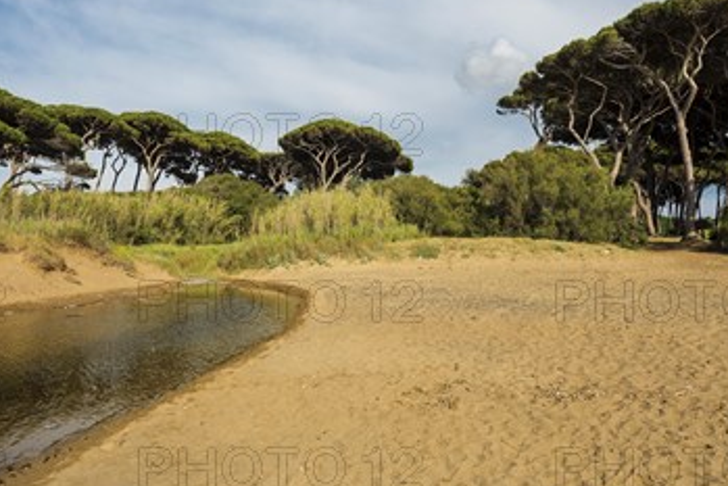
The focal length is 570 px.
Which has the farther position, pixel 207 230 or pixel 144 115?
pixel 144 115

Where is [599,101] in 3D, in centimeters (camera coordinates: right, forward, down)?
(1211, 2942, -739)

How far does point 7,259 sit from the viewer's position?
596 inches

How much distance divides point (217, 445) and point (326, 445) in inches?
37.4

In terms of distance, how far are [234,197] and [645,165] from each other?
26557 millimetres

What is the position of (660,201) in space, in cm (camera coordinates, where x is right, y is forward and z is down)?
(2335, 4606, -346)

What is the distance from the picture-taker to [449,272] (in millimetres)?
18562

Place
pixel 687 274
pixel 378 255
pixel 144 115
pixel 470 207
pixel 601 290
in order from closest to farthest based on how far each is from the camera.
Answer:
pixel 601 290, pixel 687 274, pixel 378 255, pixel 470 207, pixel 144 115

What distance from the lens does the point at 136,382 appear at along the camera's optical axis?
7.42 metres

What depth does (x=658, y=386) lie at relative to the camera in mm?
6027

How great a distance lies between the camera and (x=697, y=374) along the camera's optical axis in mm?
6331

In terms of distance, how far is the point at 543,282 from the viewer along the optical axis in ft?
50.3

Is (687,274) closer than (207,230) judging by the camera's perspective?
Yes

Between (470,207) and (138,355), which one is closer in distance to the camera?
(138,355)

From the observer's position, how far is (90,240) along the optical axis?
732 inches

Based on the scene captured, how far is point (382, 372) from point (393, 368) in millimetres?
218

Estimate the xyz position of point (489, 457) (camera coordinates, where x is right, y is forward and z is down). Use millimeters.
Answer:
(967, 4679, 1656)

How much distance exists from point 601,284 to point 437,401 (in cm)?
987

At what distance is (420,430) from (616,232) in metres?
21.8

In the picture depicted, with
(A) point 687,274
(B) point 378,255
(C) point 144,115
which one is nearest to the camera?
(A) point 687,274

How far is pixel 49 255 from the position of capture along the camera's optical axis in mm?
16174

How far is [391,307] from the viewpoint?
487 inches

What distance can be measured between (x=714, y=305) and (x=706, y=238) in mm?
16481
